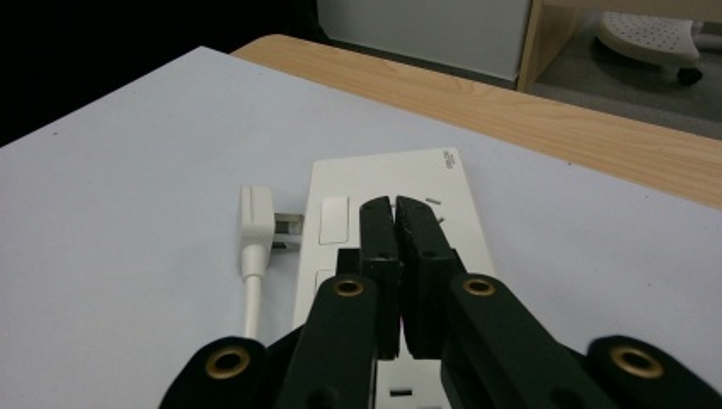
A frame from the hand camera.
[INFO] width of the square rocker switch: 1.4 centimetres
